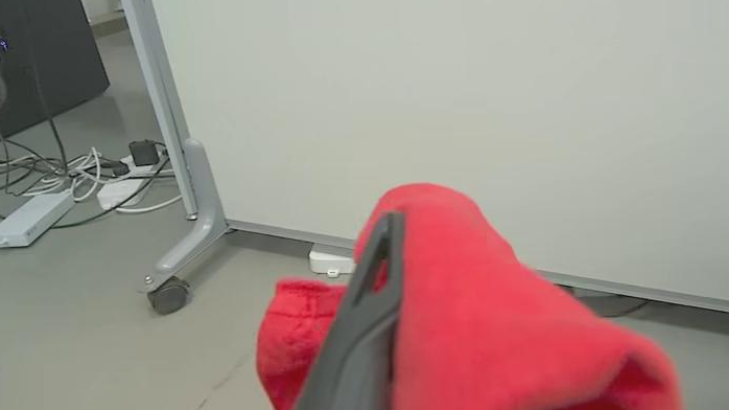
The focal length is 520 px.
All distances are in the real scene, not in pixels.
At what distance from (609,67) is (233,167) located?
0.62 meters

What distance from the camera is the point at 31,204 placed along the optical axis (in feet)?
4.16

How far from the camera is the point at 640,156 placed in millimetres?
598

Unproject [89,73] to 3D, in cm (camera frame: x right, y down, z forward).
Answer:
(-107.5, -51.4, 208.5)

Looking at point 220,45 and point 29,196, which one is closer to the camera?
point 220,45

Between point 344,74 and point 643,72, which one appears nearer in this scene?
point 643,72

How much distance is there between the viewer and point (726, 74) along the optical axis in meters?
0.51

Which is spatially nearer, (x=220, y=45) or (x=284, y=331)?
(x=284, y=331)

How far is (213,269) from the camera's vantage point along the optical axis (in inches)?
38.91

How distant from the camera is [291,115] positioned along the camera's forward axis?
0.80 metres

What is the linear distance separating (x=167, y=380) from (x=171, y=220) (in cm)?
47.6

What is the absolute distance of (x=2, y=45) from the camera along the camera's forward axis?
1652 millimetres

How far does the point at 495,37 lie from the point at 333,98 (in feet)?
0.83

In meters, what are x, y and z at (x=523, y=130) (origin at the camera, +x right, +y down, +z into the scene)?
(0.207, -0.097, 0.648)

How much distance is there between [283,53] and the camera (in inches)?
29.41

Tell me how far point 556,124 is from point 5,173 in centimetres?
149.9

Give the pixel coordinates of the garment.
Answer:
(502, 320)

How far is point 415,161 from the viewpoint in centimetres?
74.6
